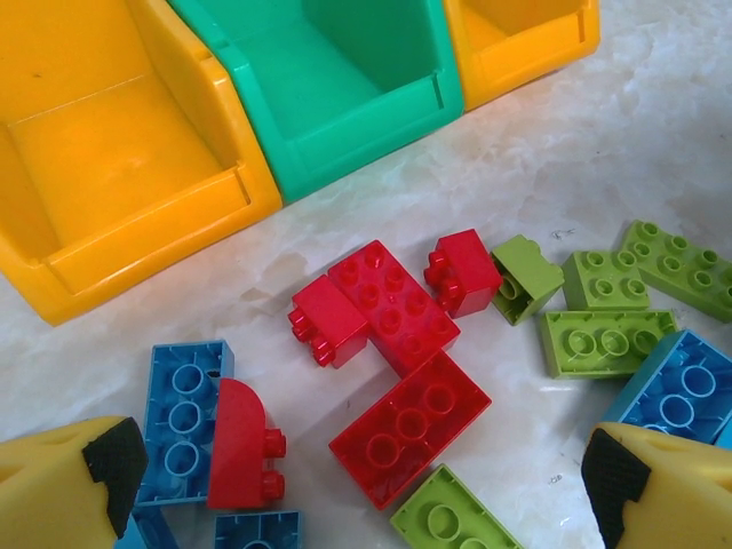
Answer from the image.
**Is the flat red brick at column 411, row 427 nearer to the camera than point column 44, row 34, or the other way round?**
The nearer one is the flat red brick at column 411, row 427.

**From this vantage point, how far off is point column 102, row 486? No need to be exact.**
Maybe 0.08 metres.

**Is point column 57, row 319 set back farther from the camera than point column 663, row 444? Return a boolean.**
true

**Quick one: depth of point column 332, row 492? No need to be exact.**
About 0.19 metres from the camera.

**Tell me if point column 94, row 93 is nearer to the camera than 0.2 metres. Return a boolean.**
false

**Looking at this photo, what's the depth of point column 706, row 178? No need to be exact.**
I'd say 0.28 metres.

